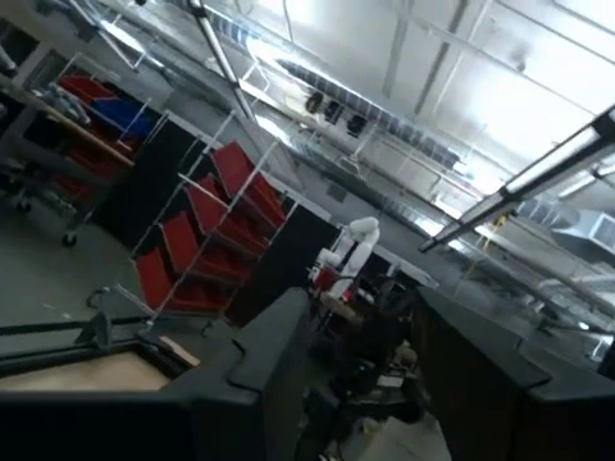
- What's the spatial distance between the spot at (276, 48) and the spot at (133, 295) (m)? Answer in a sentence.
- The distance is about 2.46 m.
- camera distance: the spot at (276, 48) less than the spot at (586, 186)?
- No.
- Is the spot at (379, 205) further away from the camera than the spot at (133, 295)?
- Yes.
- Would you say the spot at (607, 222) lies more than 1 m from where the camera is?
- Yes.
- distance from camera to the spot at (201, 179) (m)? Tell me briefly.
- Roughly 3.14 m.
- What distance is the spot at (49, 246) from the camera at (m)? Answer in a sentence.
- The depth is 3.54 m.
